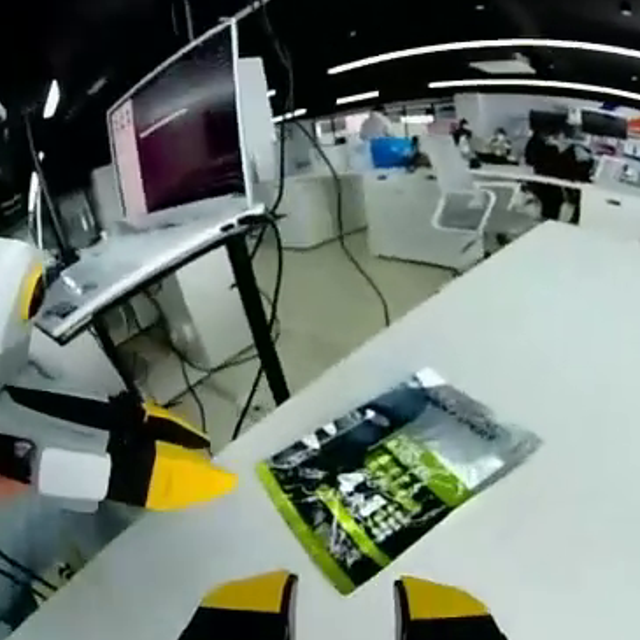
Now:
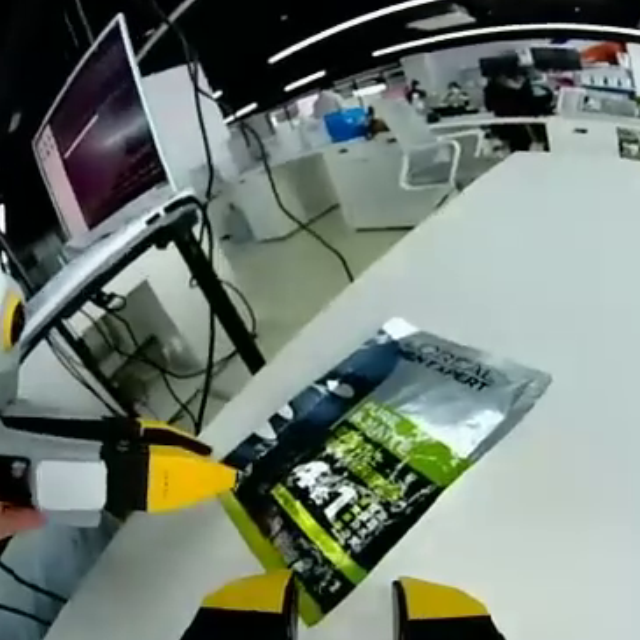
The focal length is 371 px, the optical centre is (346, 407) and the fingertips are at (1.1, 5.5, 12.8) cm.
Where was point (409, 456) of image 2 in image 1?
[429, 481]
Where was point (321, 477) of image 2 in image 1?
[359, 486]
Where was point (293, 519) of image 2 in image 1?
[334, 514]
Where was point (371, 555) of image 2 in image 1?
[394, 547]
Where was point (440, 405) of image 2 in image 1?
[457, 447]
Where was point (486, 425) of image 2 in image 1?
[489, 468]
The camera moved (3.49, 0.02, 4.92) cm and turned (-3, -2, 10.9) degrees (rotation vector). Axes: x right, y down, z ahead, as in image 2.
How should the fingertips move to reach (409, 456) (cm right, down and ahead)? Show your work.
Same point in image 1: (429, 481)
Lens distortion: small
Corrected for the turn = (429, 481) rotated by (3, 2, -10.9) degrees = (453, 443)
Disparity in x = 453 - 409 = 44 px
Pixels from centre = 453 - 346 = 107 px
Depth = (focal length * move right - pixels from centre * move ahead) / disparity = (371 * 3.49 - 107 * 4.92) / 44 = (1294.79 - 526.44) / 44 = 768.35 / 44 = 17.5 cm
Right of the camera = (x - centre x) * depth / focal length = (409 - 346) * 17.5 / 371 = 3.0 cm
Down from the camera = (y - centre y) * depth / focal length = (456 - 407) * 17.5 / 371 = 2.3 cm
Offset = (right, down, depth) - fingertips = (3.0, 2.3, 17.5) - (1.1, 5.5, 12.8) = (1.9, -3.2, 4.7) cm
Between the fingers? no
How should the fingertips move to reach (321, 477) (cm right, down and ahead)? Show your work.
Same point in image 1: (359, 486)
Lens distortion: small
Corrected for the turn = (359, 486) rotated by (3, 2, -10.9) degrees = (385, 461)
Disparity in x = 385 - 321 = 64 px
Pixels from centre = 385 - 346 = 39 px
Depth = (focal length * move right - pixels from centre * move ahead) / disparity = (371 * 3.49 - 39 * 4.92) / 64 = (1294.79 - 191.88) / 64 = 1102.91 / 64 = 17.2 cm
Right of the camera = (x - centre x) * depth / focal length = (321 - 346) * 17.2 / 371 = -1.2 cm
Down from the camera = (y - centre y) * depth / focal length = (477 - 407) * 17.2 / 371 = 3.2 cm
Offset = (right, down, depth) - fingertips = (-1.2, 3.2, 17.2) - (1.1, 5.5, 12.8) = (-2.3, -2.3, 4.4) cm
Between the fingers? no
